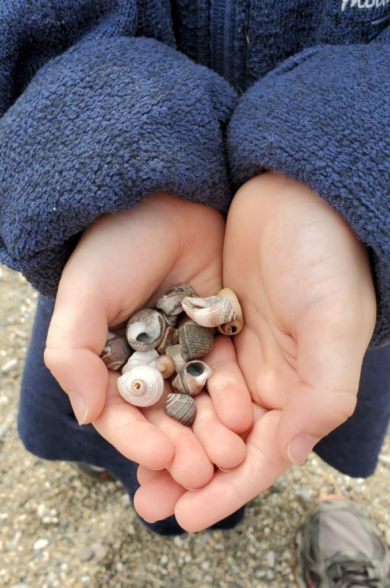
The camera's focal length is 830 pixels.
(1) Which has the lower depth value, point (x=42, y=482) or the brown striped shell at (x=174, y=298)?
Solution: brown striped shell at (x=174, y=298)
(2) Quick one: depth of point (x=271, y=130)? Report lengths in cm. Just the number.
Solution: 27.9
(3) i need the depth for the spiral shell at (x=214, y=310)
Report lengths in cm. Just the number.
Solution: 29.1
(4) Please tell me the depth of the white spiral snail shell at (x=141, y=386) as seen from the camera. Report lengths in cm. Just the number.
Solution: 27.3
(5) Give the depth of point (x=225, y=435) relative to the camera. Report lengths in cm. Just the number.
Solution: 26.6
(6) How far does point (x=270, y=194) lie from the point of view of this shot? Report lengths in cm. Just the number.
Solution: 28.7
